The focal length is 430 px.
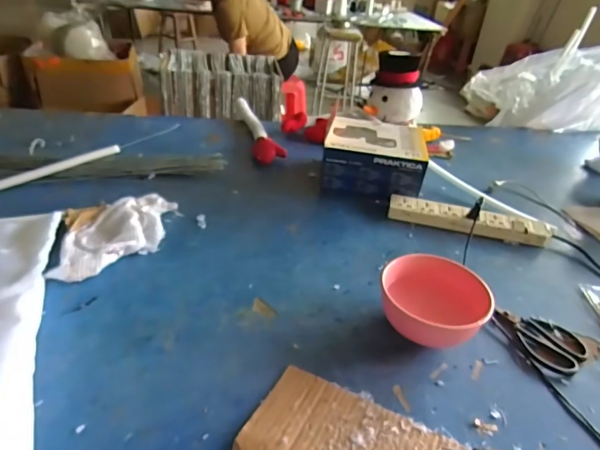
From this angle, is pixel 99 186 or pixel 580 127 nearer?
pixel 99 186

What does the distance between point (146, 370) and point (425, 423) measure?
33.7 cm

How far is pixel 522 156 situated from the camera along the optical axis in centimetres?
118.1

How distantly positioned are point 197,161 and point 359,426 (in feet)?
2.13

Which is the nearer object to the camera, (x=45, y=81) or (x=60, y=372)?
(x=60, y=372)

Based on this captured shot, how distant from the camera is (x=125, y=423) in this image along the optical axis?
18.68 inches

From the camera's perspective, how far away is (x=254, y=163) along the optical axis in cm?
99.9

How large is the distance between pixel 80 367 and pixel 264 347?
0.723ft

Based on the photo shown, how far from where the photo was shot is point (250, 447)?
0.45 m

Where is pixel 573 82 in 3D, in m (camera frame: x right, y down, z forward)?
(0.859, -0.449, 1.331)

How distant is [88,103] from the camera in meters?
2.40

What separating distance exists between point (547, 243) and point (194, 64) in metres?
1.57

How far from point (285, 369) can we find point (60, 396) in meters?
0.25

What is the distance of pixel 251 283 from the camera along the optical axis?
2.222 feet

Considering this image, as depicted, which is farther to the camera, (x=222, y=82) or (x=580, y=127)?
(x=222, y=82)

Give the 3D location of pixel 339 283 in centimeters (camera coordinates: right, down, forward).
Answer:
(6.3, 9.3, 69.4)

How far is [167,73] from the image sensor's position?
1.67 meters

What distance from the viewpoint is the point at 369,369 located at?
0.56 meters

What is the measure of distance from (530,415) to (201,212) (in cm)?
61.7

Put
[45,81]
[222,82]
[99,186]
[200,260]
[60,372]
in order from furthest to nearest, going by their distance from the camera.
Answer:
[45,81] → [222,82] → [99,186] → [200,260] → [60,372]

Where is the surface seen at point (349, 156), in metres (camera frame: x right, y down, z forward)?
(0.101, -0.140, 0.879)

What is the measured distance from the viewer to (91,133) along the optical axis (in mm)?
1050

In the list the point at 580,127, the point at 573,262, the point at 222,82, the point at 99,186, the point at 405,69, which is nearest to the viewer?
the point at 573,262
